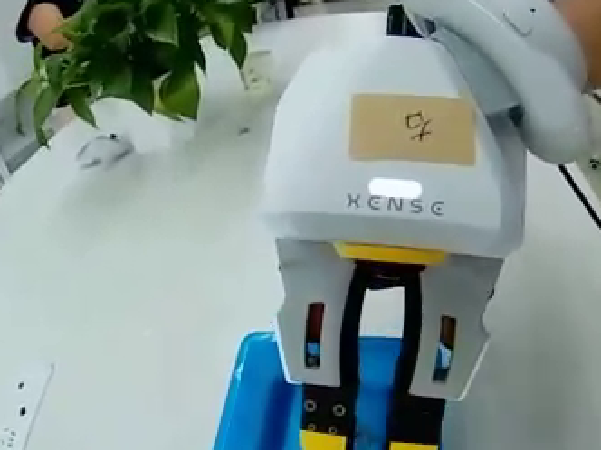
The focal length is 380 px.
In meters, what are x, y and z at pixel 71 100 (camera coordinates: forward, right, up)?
(0.484, -0.348, 0.203)

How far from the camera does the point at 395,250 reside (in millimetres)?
80

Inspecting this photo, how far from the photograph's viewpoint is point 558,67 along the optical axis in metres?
0.063

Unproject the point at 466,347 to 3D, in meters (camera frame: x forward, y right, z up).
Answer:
(0.128, 0.062, -0.045)

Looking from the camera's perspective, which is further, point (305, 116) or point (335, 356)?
point (335, 356)

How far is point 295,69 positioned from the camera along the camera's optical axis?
833 mm

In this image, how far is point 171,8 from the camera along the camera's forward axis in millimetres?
396

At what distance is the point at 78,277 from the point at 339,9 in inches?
208.30

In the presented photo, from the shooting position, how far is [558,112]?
0.067 meters

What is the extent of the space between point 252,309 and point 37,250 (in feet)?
1.290

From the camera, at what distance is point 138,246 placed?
0.418m

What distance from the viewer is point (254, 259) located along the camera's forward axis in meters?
0.362

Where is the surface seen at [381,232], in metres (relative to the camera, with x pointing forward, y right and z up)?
(0.076, 0.016, -0.001)

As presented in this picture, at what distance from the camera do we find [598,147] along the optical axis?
1789mm

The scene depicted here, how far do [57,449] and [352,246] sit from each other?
323 mm

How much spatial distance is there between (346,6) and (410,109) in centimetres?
579.1

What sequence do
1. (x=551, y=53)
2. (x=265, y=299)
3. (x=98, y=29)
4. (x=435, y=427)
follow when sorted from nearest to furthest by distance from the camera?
(x=551, y=53)
(x=435, y=427)
(x=265, y=299)
(x=98, y=29)

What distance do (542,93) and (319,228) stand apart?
0.186 feet

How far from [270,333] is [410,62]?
18.7 centimetres

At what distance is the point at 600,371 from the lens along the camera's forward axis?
0.674 ft

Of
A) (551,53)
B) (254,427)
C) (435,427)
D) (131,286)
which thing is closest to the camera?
(551,53)

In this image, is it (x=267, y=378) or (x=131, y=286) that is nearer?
(x=267, y=378)
